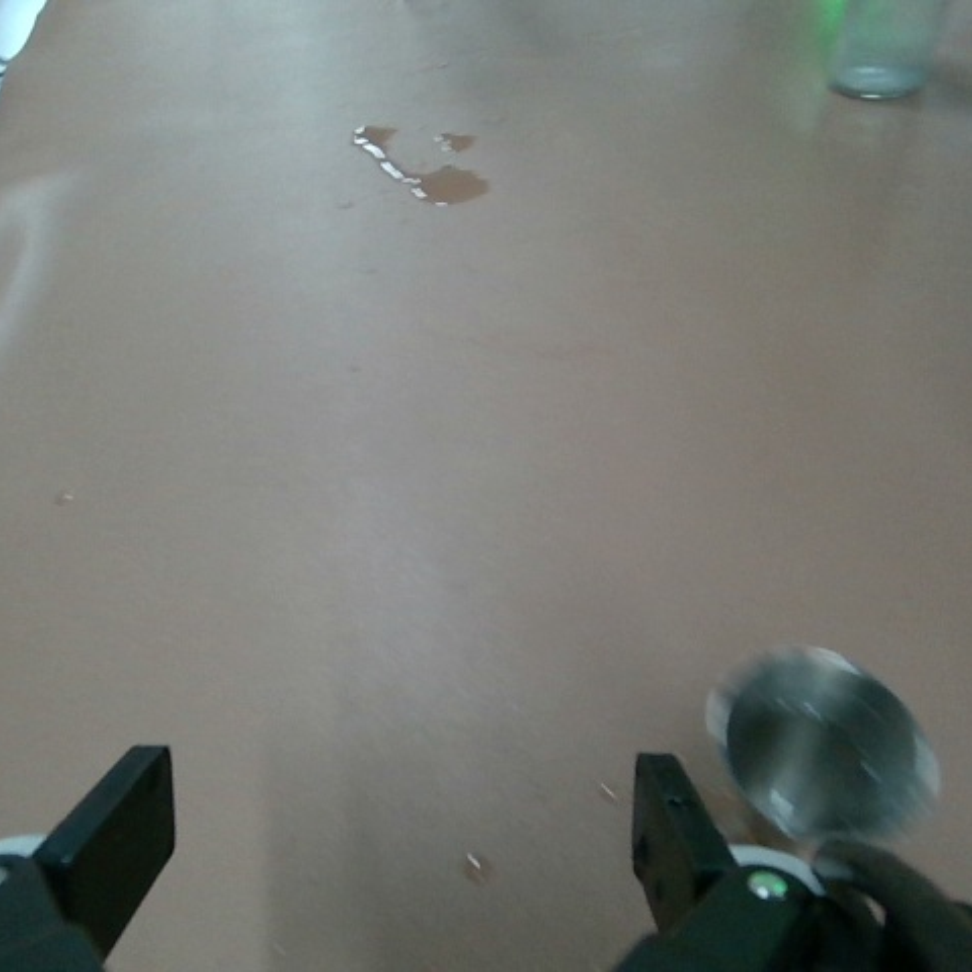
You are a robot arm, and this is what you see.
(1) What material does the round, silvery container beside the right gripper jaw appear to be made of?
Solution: It appears to be metal.
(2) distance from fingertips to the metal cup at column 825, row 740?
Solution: approximately 12.7 cm
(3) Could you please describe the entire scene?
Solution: A smooth, brownish surface fills most of the view, with a few small puddles and scattered droplets of clear liquid on it. Two black gripper jaws extend from the bottom edge, and a slightly blurred, silvery round container lies beside the right one. A transparent vessel stands near the top right corner, with a green glow next to it.
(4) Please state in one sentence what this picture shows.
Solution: The picture shows a brownish surface with small spills of liquid, a round silvery container near the open jaws of a black gripper, and a clear glass-like object in the background.
